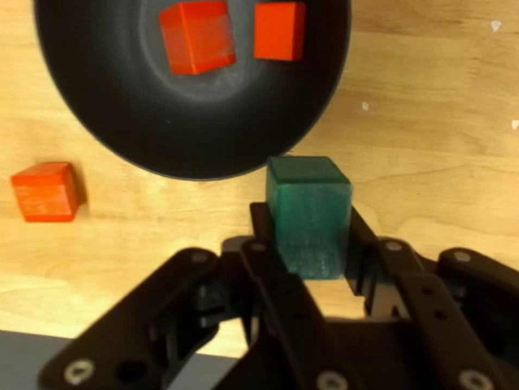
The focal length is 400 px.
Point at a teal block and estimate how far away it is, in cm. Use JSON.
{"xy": [311, 219], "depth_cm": 14.2}
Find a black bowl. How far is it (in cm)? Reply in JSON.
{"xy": [197, 133], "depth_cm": 28.3}
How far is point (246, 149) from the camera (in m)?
0.26
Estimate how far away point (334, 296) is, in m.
0.35
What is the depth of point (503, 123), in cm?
28.0
